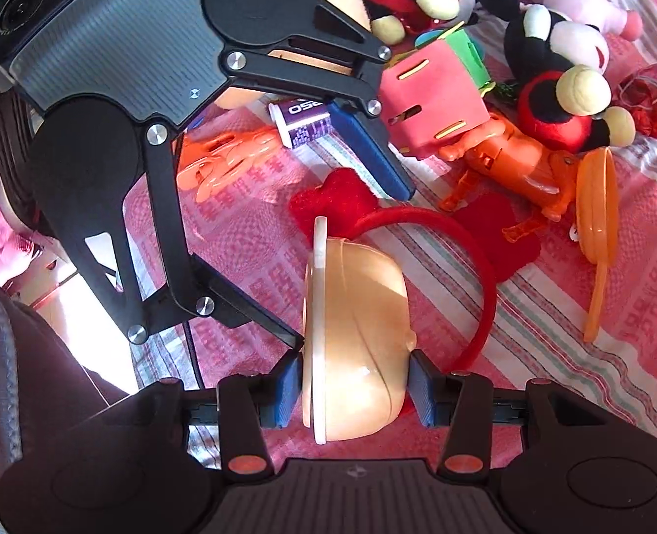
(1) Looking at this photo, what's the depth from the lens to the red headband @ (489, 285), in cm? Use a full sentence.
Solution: Measured from the camera, the red headband @ (489, 285) is 23.5 centimeters away.
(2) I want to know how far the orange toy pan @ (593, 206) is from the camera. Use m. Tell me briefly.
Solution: The depth of the orange toy pan @ (593, 206) is 0.190 meters.
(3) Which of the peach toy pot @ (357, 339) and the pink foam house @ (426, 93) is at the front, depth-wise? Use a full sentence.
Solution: In the comparison between the peach toy pot @ (357, 339) and the pink foam house @ (426, 93), the closer to the camera is the peach toy pot.
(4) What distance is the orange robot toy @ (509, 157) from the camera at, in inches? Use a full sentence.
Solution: Measured from the camera, the orange robot toy @ (509, 157) is 9.3 inches away.
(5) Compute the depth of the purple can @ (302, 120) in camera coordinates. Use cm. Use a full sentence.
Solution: Measured from the camera, the purple can @ (302, 120) is 29.4 centimeters away.
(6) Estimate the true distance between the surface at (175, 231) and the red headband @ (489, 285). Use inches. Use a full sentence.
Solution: The segment joining the surface at (175, 231) and the red headband @ (489, 285) has a length of 7.9 inches.
